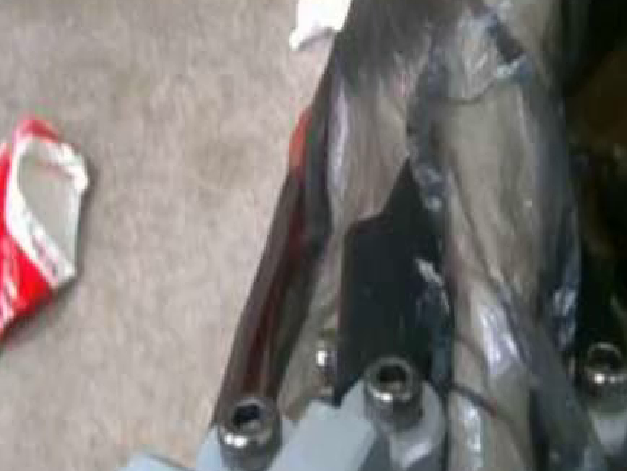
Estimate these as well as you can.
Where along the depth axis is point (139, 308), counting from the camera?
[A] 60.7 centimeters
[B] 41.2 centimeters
A
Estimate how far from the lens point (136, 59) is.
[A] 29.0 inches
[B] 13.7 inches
A
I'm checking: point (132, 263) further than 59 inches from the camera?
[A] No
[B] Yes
A
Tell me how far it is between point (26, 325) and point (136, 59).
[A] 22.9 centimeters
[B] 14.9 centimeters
A
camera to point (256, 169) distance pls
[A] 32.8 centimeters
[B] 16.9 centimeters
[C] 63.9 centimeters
C
